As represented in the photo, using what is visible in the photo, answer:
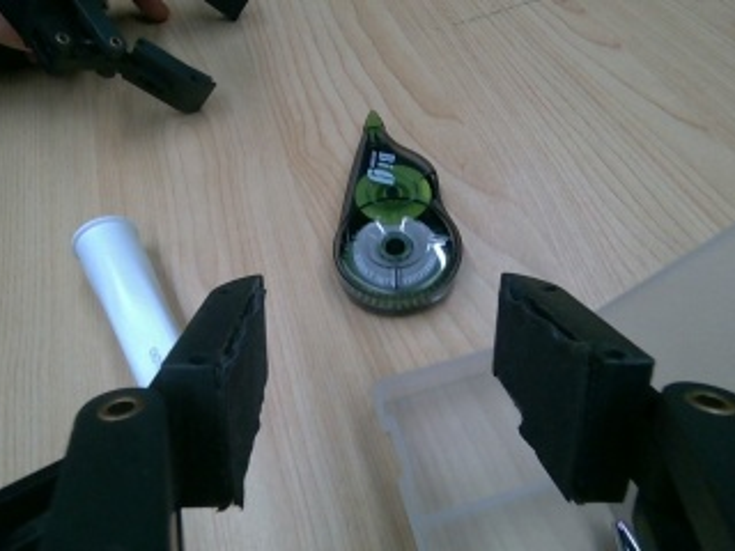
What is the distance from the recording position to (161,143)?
24.6 cm

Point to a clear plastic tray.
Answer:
(726, 311)

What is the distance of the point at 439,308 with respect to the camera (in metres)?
0.192

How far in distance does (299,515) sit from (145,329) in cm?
8.1

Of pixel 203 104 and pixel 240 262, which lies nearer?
pixel 240 262

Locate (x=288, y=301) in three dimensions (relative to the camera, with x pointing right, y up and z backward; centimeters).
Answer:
(-3.2, -1.0, -19.7)

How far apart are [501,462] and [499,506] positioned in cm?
1.3

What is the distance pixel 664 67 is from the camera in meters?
0.253

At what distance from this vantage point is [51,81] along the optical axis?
0.910 ft

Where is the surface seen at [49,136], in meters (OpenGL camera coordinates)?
(-0.169, 0.074, -0.254)

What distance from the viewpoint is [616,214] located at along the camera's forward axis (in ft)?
0.689

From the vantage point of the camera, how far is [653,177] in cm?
21.9

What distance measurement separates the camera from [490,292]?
0.638 feet

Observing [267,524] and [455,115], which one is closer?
[267,524]

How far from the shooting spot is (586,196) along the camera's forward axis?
21.6 centimetres

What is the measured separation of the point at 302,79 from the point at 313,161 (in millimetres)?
61

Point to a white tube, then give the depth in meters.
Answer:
(127, 297), 0.176 meters

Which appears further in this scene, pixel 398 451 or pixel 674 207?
pixel 674 207

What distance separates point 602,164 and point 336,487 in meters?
0.175

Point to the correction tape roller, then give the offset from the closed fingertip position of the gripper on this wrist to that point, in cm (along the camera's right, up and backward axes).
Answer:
(393, 226), offset (0.8, 2.6, -8.2)
